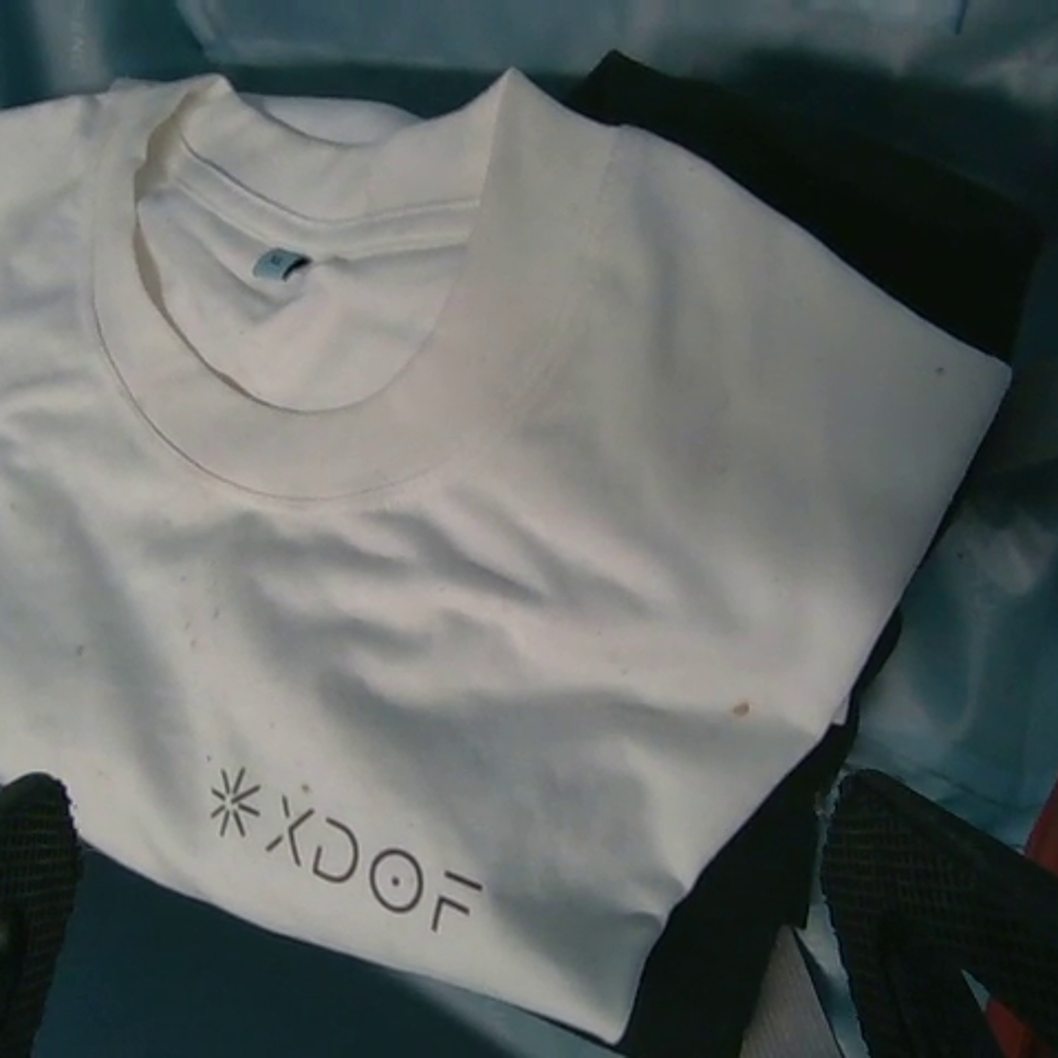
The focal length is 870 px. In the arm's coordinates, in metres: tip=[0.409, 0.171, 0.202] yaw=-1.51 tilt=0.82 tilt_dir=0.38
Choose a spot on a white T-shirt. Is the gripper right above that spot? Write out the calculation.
White T-shirt: pixel (417, 583)
Going straight down, the gripper lands at: (610, 796)
Offset right in the image ≈ -0.046 m
Offset up in the image ≈ 0.053 m
Image right, in the arm's axes = (cos(yaw), sin(yaw)) = (cos(-1.51), sin(-1.51)) = (0.061, -0.998)
Image up, in the arm's axes = (-sin(yaw), cos(yaw)) = (0.998, 0.061)
Move = offset right * image right + offset up * image up = -0.046 * (0.061, -0.998) + 0.053 * (0.998, 0.061) = (0.050, 0.049) m
Goal = tip + move = (0.409, 0.171) + (0.050, 0.049) = (0.459, 0.220) m
Length of the move = sqrt(0.050^2 + 0.049^2) = 0.070 m
Lined up (within 0.02 m)? 0.070 >= 0.02, so no
